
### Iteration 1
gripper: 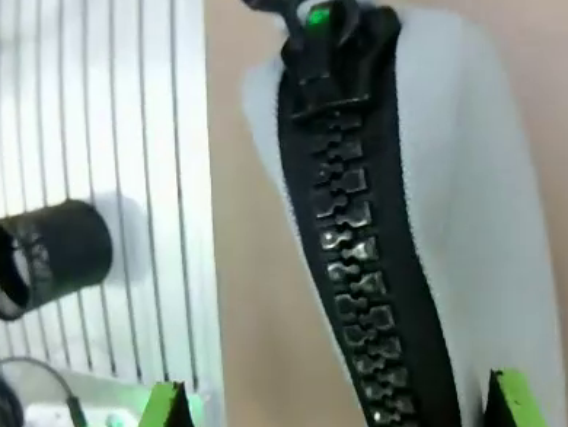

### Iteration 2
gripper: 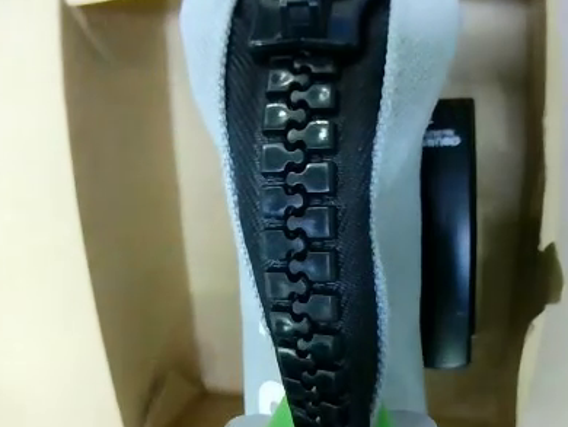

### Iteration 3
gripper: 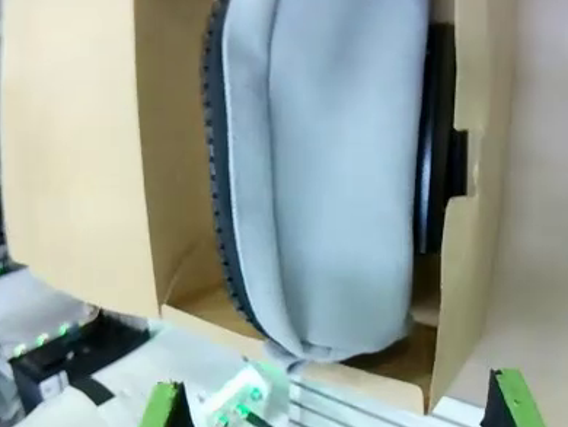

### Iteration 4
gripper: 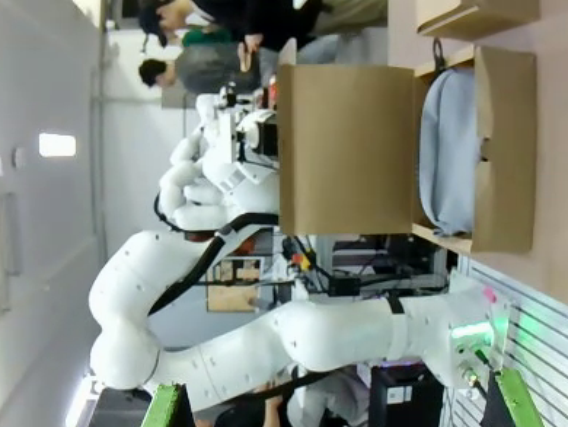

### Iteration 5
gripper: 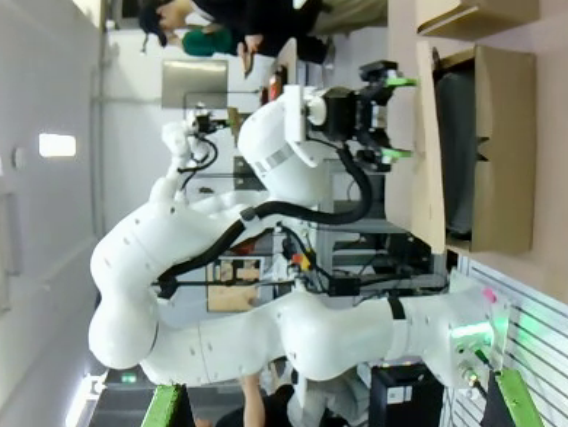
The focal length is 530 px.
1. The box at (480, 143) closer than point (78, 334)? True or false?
True.
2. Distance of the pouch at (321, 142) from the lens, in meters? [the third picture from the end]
0.230
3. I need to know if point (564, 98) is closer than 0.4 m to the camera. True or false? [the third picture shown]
True.
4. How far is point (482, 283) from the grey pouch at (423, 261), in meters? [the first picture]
0.032
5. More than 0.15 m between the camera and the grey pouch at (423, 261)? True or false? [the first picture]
False.
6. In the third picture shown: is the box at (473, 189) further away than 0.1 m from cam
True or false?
True.
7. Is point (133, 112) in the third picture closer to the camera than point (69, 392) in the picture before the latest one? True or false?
True.
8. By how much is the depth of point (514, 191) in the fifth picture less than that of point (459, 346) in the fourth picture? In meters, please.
0.322
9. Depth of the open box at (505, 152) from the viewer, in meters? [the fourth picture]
0.574
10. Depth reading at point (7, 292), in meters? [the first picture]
0.389
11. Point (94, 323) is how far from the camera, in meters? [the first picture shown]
0.464
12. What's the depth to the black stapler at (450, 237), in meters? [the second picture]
0.204
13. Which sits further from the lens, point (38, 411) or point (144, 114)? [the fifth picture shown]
point (144, 114)
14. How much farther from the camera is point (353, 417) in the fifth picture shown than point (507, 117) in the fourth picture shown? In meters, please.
2.481
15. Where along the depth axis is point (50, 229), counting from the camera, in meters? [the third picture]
0.378
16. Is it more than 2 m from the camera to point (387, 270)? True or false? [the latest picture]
True.
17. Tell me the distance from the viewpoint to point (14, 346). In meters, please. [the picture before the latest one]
3.100
